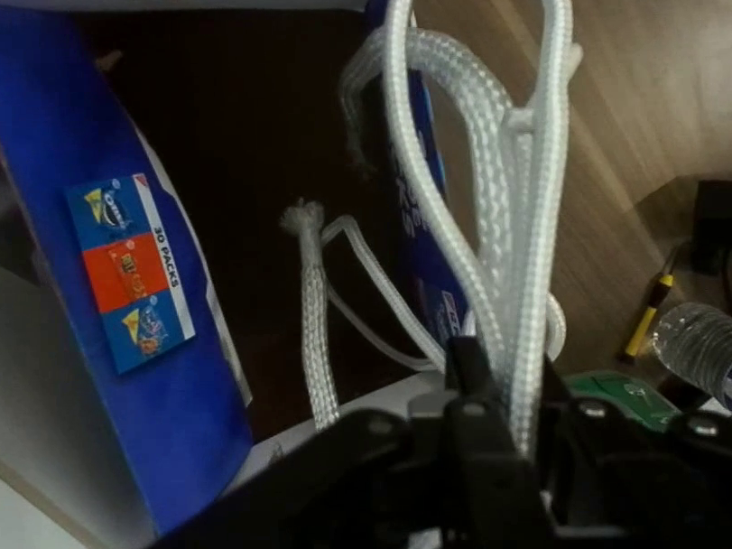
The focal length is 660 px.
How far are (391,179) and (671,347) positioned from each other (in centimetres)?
33.4

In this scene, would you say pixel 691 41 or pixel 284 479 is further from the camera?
pixel 691 41

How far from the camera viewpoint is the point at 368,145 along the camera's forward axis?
0.359 meters

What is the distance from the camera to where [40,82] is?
0.876ft

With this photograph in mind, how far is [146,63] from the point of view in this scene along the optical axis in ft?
1.062

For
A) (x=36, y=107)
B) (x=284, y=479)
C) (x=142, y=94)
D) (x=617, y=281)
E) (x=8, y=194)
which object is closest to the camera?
(x=284, y=479)

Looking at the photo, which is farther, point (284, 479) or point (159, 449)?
point (159, 449)

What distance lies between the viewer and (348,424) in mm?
120

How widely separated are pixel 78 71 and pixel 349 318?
0.611 ft

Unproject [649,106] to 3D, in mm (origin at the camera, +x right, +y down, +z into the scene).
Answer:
(221, -131, 516)

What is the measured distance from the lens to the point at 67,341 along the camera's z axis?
38.5 centimetres

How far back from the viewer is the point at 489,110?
0.557 ft

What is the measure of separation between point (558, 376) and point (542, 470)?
21 millimetres

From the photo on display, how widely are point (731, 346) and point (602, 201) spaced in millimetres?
147

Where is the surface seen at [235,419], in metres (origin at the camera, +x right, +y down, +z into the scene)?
(-0.069, 0.076, 0.347)

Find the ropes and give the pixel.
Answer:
[493, 160]

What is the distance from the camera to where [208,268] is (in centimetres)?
36.2

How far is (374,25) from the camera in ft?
1.011
